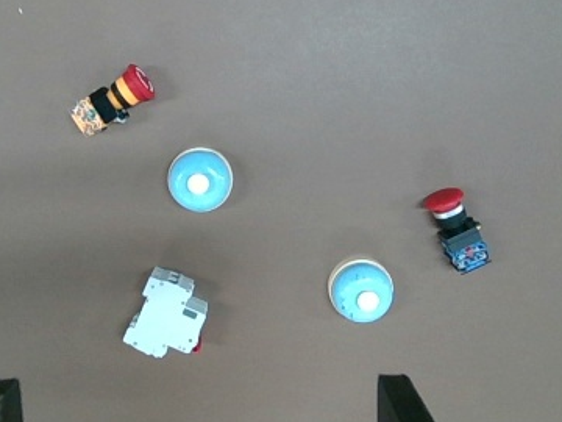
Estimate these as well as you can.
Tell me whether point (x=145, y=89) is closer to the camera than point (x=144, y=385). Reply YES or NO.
YES.
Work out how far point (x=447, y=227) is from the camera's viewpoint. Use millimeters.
Roughly 600 millimeters.
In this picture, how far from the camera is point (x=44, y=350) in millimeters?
That's 631 millimeters.
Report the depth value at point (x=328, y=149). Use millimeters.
The depth is 601 millimeters.
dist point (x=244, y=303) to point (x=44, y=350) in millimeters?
Around 217 millimeters.
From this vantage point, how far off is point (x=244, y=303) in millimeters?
Somewhere near 631 millimeters.
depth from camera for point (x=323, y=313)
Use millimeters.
It's 637 millimeters away.
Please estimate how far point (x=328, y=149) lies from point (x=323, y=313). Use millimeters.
The distance is about 170 millimeters.
